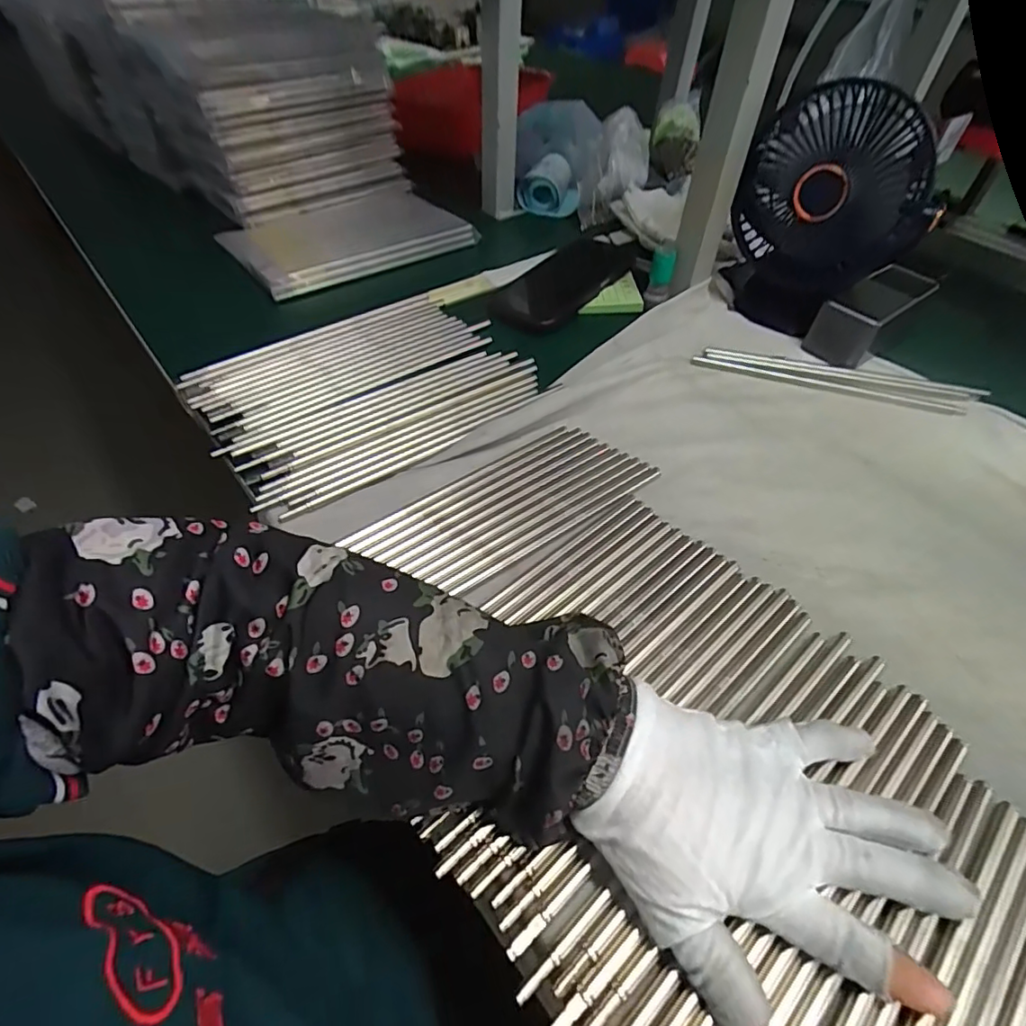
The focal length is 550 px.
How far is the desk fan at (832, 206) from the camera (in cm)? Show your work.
Endpoints: (721, 276), (925, 113)
Physical span ≈ 22.9 cm
Span in the image = √((925 - 721)² + (276 - 113)²) = 261 px
Distance = focal length · physical span / span in the image = 550 · 22.9 / 261 = 48.3 cm
